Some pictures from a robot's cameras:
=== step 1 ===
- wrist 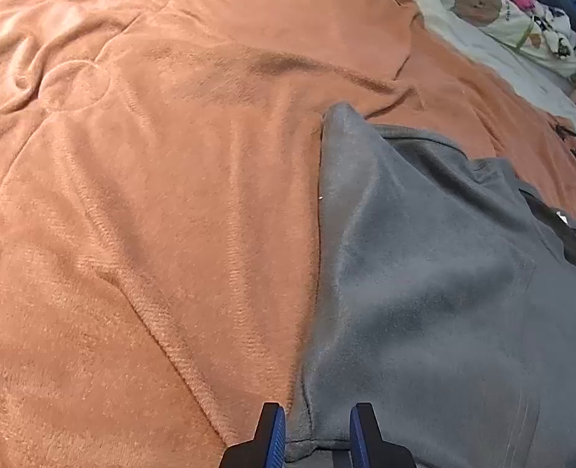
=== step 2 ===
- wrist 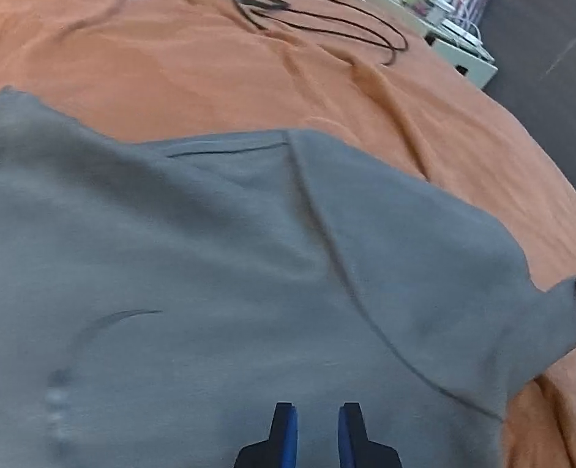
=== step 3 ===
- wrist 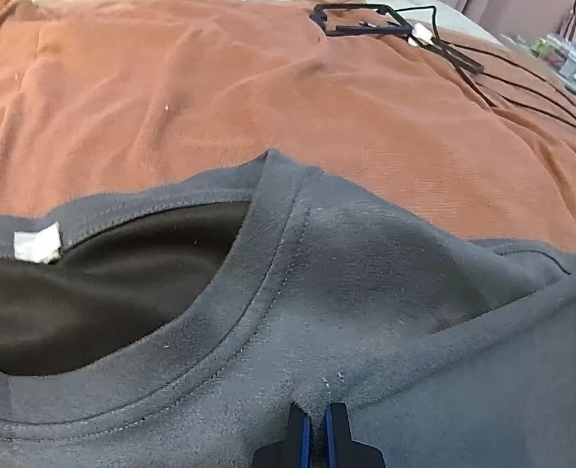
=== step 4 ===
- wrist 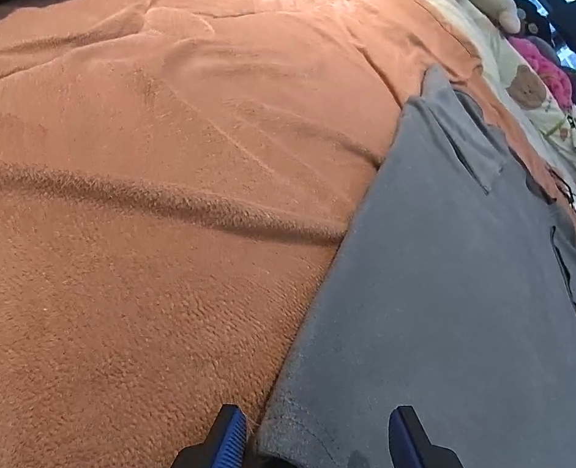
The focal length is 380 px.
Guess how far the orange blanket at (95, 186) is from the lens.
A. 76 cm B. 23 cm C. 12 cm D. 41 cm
C

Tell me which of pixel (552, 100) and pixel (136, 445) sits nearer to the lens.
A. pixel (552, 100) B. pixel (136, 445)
B

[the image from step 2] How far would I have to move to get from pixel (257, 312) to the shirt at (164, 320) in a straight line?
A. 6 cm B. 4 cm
B

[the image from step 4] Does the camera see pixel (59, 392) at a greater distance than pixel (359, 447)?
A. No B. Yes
A

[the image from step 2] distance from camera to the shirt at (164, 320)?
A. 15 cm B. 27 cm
A

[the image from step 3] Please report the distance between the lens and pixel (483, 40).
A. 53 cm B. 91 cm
A

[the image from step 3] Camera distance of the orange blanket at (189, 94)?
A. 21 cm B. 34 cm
A

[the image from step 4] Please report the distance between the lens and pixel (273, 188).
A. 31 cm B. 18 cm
B

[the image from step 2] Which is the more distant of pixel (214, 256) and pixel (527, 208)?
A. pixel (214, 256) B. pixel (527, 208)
B

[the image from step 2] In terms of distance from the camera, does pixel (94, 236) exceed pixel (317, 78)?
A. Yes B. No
B

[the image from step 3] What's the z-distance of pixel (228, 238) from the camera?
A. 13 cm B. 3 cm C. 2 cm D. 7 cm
A

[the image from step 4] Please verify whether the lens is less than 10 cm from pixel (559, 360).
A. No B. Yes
A

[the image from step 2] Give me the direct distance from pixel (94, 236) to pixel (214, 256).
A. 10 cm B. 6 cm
B

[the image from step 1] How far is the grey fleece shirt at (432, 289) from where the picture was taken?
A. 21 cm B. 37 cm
A

